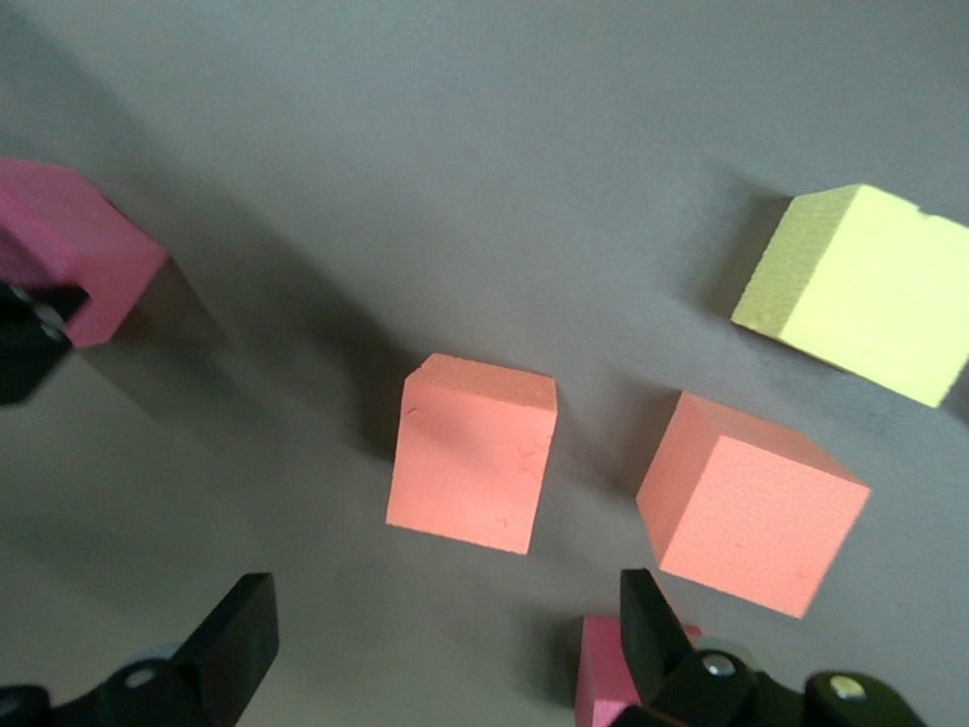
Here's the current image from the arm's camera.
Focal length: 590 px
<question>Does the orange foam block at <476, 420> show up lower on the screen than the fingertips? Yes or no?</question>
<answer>No.</answer>
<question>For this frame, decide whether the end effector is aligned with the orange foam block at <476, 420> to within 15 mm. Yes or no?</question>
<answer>no</answer>
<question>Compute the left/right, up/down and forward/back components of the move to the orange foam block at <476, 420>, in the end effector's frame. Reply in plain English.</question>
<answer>In the end effector's own frame, reaching the orange foam block at <476, 420> takes a move of 7 mm to the right, 33 mm up and 61 mm forward.</answer>
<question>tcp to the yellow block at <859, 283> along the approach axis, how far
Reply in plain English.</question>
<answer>Around 45 mm forward.</answer>
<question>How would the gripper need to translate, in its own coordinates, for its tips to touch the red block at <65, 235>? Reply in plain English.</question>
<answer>I'd say 151 mm to the left, 102 mm up and 73 mm forward.</answer>
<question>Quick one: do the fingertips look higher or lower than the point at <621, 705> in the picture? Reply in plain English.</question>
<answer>The fingertips are higher in the picture.</answer>
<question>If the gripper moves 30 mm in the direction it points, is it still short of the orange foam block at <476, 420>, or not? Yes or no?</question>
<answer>yes</answer>
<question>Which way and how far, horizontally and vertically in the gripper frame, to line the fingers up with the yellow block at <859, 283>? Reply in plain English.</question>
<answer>In the gripper's own frame, pointing the fingers straight at the yellow block at <859, 283> calls for a shift of 139 mm to the right and 83 mm up.</answer>
